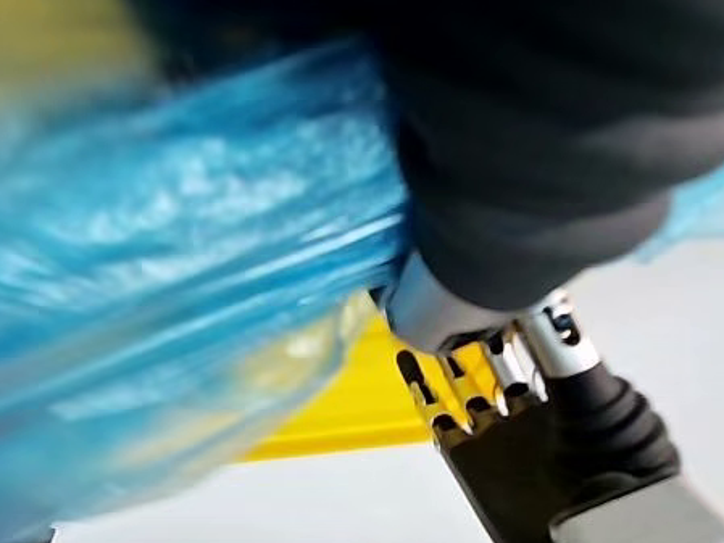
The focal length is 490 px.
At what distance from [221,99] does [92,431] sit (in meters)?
0.084

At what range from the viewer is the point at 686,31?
4.3cm

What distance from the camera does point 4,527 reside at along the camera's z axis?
0.390 ft

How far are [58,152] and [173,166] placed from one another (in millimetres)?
13

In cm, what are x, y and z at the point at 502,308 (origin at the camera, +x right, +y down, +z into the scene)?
(2.4, 0.6, 8.4)

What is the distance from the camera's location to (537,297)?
82 mm

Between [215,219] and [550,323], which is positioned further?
[550,323]

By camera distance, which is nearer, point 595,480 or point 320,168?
point 320,168

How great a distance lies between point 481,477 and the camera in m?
0.206

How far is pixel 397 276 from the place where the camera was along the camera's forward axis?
0.285 feet

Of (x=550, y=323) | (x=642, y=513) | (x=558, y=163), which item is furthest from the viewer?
(x=550, y=323)

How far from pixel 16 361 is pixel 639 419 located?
0.595ft

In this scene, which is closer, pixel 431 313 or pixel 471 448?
pixel 431 313

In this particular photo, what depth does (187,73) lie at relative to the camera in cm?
5.9

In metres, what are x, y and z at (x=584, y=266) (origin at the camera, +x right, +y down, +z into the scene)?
(0.032, -0.001, 0.071)

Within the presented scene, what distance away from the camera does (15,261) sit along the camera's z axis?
0.210ft

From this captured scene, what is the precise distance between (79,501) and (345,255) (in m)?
0.103

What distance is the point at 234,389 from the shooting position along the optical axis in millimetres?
117

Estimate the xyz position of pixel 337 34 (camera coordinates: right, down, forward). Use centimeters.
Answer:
(-0.3, -2.8, 6.0)

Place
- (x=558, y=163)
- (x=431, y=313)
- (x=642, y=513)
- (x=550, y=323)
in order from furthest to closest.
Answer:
(x=550, y=323)
(x=642, y=513)
(x=431, y=313)
(x=558, y=163)

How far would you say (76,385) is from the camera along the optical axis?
0.090 metres

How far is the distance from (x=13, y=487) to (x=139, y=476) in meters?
0.027
